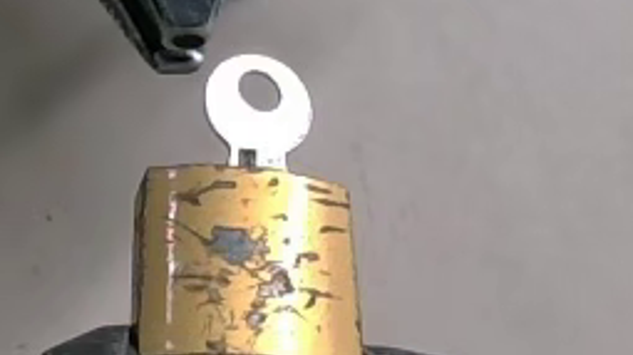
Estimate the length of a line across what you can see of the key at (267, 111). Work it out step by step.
Actual size ≈ 1.3 cm
Endpoints: (207, 111), (311, 111)
Size in the image = 311 − 207 = 104 px
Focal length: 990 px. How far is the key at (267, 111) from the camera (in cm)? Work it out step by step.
Depth = focal length × actual size / size in the image = 990 × 1.3 / 104 = 12.4 cm
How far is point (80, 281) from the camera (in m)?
0.18
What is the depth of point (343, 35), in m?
0.26
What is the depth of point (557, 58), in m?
0.31
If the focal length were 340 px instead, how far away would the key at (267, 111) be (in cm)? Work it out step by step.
Depth = focal length × actual size / size in the image = 340 × 1.3 / 104 = 4.2 cm
